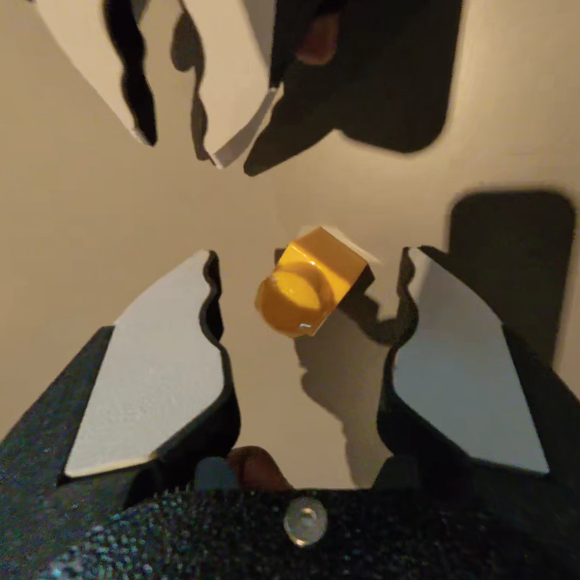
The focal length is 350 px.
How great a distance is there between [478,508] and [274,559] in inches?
1.32

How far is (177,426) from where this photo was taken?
0.224 feet

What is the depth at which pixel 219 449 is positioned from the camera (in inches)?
2.96

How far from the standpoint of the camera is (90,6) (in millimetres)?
103

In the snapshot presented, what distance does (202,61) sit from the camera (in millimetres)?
170

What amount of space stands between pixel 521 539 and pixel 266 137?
0.560 ft

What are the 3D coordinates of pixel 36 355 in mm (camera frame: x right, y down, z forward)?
(-209, 54, 308)

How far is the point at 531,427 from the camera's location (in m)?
0.065

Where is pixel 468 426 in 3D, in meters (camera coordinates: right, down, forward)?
(0.034, 0.026, 0.066)

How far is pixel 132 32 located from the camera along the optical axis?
0.117m

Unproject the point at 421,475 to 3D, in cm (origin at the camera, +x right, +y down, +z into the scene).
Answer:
(2.6, 3.6, 6.9)

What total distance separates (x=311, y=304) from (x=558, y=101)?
0.120 meters

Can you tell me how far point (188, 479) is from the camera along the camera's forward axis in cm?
7.0

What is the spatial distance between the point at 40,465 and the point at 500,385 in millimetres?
89

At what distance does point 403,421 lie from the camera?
0.226ft

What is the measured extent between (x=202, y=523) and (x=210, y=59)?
0.118 m

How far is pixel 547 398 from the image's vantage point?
2.77 inches
